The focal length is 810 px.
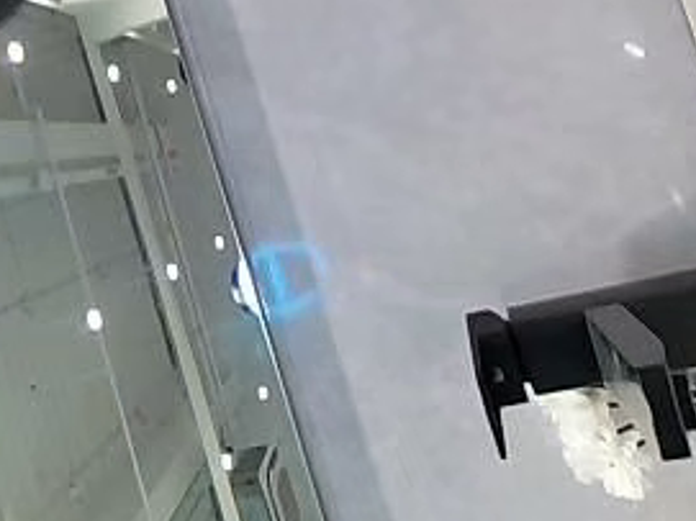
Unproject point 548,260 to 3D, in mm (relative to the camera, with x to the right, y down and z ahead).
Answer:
(129, -2, 579)

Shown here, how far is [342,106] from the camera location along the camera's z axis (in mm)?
573

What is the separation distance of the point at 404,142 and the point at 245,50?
5.18 inches

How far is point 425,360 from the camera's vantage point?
59.4 cm

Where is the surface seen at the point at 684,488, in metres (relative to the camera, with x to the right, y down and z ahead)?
(0.208, 0.142, 0.591)

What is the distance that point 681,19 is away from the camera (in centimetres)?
54.6

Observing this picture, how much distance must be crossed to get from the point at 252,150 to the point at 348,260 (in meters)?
0.104

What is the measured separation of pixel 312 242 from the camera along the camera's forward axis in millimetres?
588

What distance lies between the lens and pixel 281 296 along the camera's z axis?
0.595 meters

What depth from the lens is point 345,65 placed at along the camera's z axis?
1.865 feet

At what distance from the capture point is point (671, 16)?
0.546 m

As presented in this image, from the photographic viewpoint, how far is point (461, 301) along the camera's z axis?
1.922 ft

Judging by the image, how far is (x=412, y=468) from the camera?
0.606 m

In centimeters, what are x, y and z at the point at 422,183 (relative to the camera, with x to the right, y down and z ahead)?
(4.9, -5.4, 57.7)
